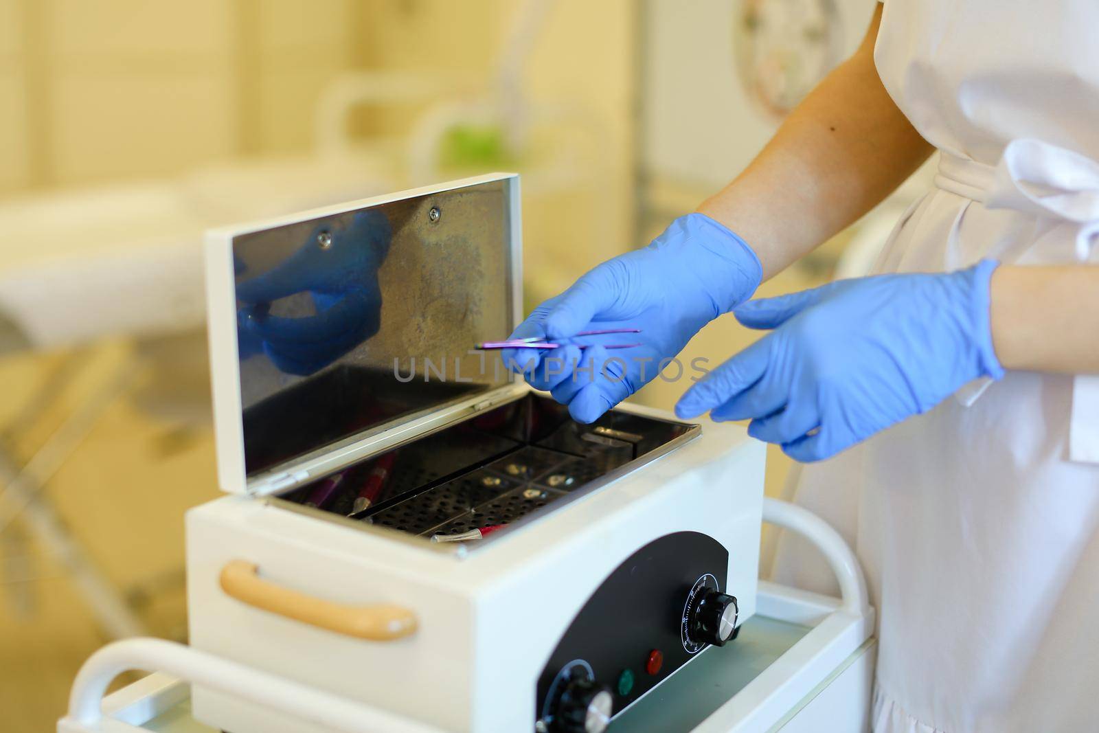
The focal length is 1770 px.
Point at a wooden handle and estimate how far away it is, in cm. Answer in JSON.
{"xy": [314, 606], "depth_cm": 104.2}
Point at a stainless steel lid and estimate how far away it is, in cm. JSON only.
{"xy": [358, 325], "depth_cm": 117.4}
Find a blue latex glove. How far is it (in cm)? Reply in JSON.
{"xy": [852, 358], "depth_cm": 112.4}
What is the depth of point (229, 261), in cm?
105.8
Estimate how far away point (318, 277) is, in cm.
113.0
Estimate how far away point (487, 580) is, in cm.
101.2
